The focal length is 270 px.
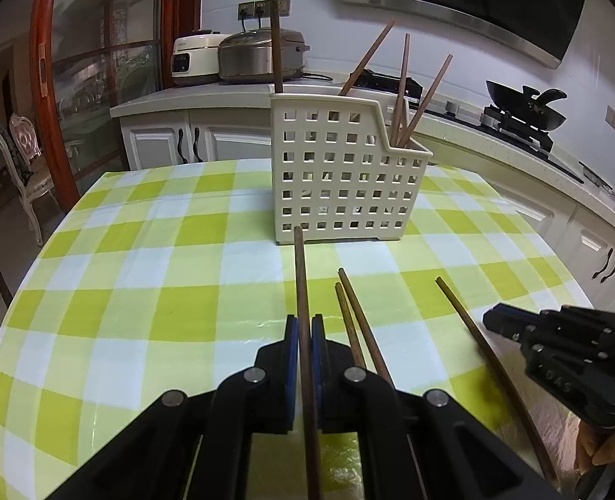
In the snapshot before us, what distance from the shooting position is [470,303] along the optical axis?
0.734ft

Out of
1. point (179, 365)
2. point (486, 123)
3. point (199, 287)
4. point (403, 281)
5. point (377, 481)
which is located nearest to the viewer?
point (377, 481)

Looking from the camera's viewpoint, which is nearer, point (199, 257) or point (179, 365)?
point (179, 365)

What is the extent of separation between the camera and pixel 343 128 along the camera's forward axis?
7.68 inches

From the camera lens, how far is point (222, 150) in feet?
2.32

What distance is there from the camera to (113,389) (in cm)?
13.7

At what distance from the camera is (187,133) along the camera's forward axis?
0.69m

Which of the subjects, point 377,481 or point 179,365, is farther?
point 179,365

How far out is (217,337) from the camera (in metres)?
0.19

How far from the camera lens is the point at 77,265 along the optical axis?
8.85 inches

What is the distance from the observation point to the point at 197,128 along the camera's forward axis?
2.228ft

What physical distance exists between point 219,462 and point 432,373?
0.579 feet

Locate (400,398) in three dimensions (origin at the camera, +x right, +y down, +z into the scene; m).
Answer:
(0.030, 0.047, 0.072)

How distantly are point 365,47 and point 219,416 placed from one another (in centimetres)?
120.2

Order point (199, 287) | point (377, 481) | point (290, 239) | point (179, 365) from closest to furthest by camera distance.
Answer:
point (377, 481), point (179, 365), point (199, 287), point (290, 239)

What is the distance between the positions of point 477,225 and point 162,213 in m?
0.44

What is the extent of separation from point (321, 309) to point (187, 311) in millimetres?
111

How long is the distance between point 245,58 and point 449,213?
75.7cm

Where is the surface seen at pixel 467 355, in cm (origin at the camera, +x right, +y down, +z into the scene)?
(13.4, 8.7, 18.0)

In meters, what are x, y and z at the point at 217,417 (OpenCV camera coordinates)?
(-0.024, 0.045, 0.059)

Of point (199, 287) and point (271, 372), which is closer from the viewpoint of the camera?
point (271, 372)

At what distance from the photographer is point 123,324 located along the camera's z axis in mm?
181

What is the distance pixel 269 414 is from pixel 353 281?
0.18m
